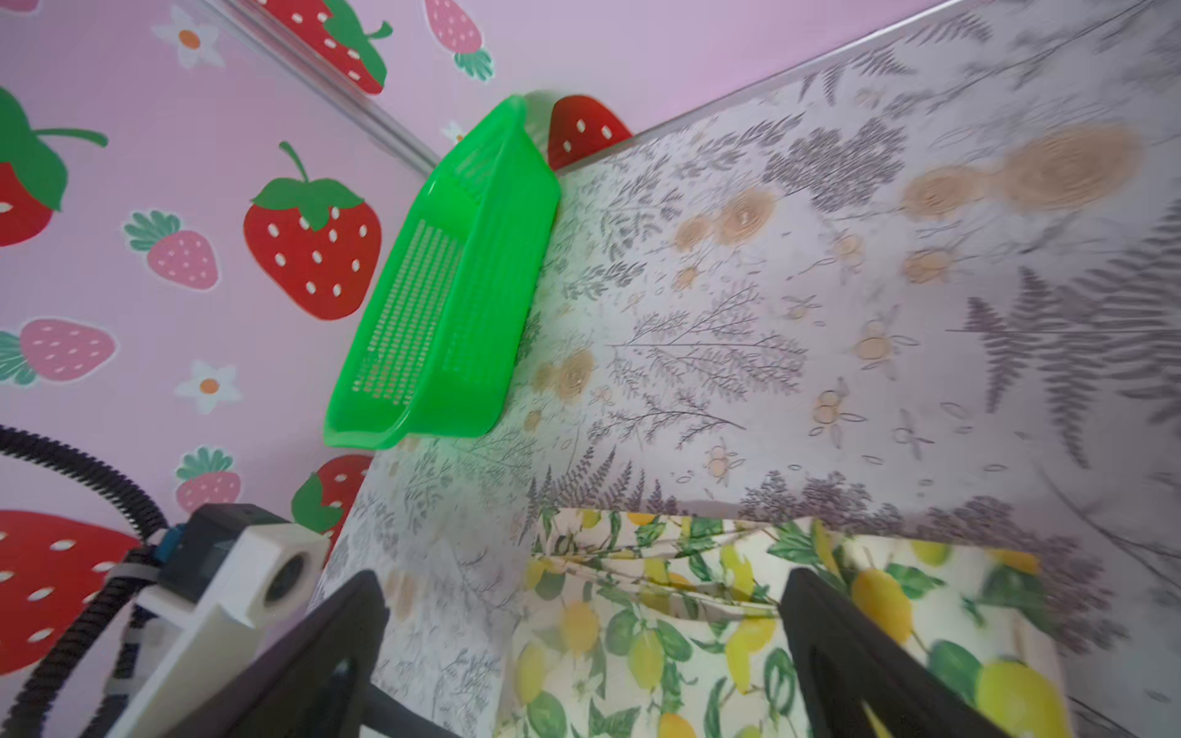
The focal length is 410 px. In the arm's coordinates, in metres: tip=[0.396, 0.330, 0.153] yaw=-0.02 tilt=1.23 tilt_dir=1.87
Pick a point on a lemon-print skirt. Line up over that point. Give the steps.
Lemon-print skirt: at (649, 641)
Spot straight below the gripper: (802, 644)
Gap right in the image ≈ -0.065 m
Gap up in the image ≈ 0.003 m
Image right, in the arm's axes = (cos(yaw), sin(yaw)) = (cos(-0.02), sin(-0.02)) = (1.000, -0.020)
Image up, in the arm's axes = (-sin(yaw), cos(yaw)) = (0.020, 1.000)
Move = gap right × image right + gap up × image up = -0.065 × (1.000, -0.020) + 0.003 × (0.020, 1.000) = (-0.065, 0.004) m
Target = tip + move = (0.396, 0.330) + (-0.065, 0.004) = (0.331, 0.334) m
Length of the move = √((-0.065)² + 0.004²) = 0.065 m
Lined up before the move (within 0.02 m)? 0.065 ≥ 0.02, so no
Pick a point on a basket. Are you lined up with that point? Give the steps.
Basket: at (428, 365)
Spot straight below the gripper: (802, 644)
Gap right in the image ≈ -0.197 m
Gap up in the image ≈ 0.176 m
Image right, in the arm's axes = (cos(yaw), sin(yaw)) = (cos(-0.02), sin(-0.02)) = (1.000, -0.020)
Image up, in the arm's axes = (-sin(yaw), cos(yaw)) = (0.020, 1.000)
Move = gap right × image right + gap up × image up = -0.197 × (1.000, -0.020) + 0.176 × (0.020, 1.000) = (-0.193, 0.180) m
Target = tip + move = (0.396, 0.330) + (-0.193, 0.180) = (0.203, 0.510) m
Length of the move = √((-0.193)² + 0.180²) = 0.264 m
Lined up (within 0.02 m)? 0.264 ≥ 0.02, so no
